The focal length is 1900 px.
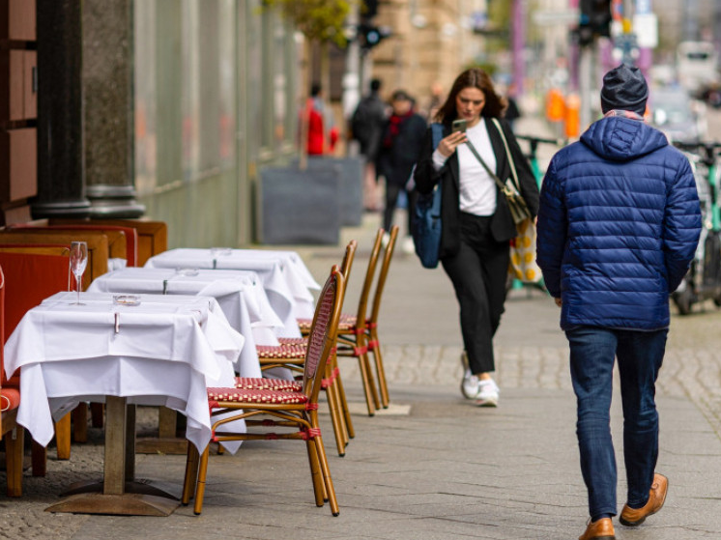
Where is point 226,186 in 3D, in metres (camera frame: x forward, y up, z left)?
(21.42, 0.94, 1.51)

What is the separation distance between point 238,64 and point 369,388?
1276 centimetres

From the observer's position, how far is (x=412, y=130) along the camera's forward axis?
2087 centimetres

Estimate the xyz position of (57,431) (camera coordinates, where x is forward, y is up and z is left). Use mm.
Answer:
(9054, -771, 1447)

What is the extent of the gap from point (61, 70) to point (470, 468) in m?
3.95

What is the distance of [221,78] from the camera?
21.1m

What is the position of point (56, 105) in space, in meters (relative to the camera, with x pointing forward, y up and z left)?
(11.31, 0.98, 1.81)

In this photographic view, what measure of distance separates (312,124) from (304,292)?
16017 millimetres

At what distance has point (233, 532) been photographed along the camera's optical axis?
7372 mm

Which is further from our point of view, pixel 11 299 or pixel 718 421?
pixel 718 421

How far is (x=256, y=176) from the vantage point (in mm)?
23644

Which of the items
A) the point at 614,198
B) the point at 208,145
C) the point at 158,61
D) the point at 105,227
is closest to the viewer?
the point at 614,198

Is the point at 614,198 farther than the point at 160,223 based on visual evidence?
No

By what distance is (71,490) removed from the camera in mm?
7946

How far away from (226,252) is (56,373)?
10.1 ft

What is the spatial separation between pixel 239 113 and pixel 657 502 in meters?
15.7

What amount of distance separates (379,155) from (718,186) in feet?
22.3

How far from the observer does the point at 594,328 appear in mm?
7288

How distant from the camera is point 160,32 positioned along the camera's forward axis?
56.9 ft

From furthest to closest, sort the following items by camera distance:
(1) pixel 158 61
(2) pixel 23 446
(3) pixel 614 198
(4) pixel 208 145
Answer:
(4) pixel 208 145
(1) pixel 158 61
(2) pixel 23 446
(3) pixel 614 198

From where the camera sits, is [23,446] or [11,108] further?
[11,108]

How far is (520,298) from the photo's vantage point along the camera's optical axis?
17.5 metres

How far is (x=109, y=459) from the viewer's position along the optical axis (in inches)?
305
